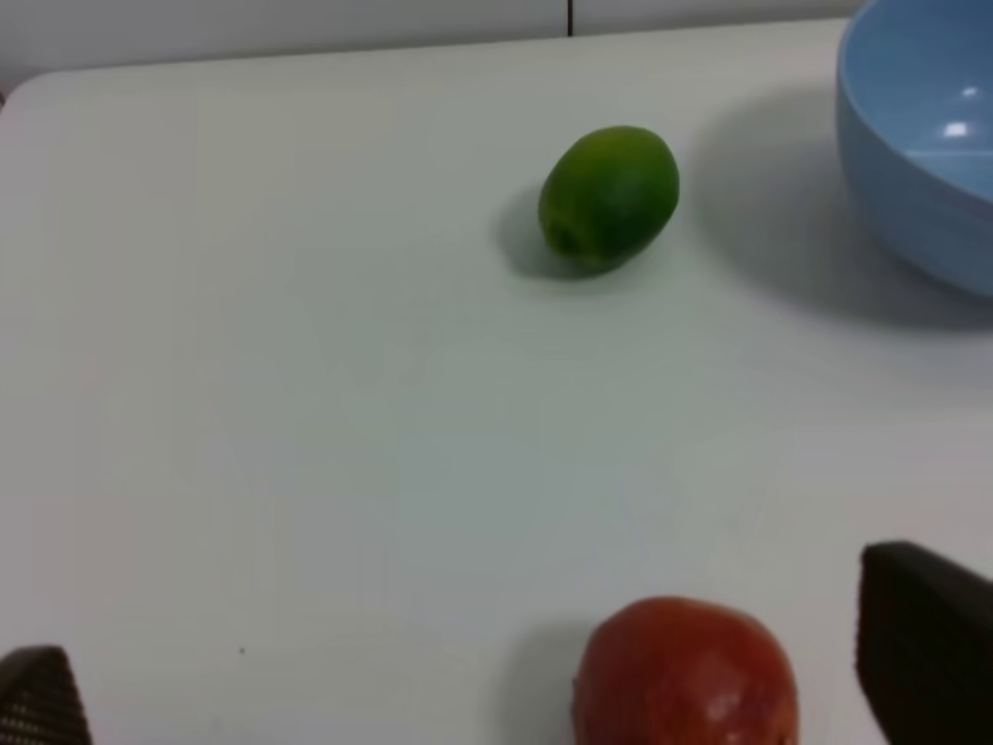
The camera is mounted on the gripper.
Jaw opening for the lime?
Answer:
74 mm
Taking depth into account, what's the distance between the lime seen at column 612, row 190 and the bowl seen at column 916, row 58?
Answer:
183 mm
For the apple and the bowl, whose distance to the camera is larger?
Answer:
The bowl
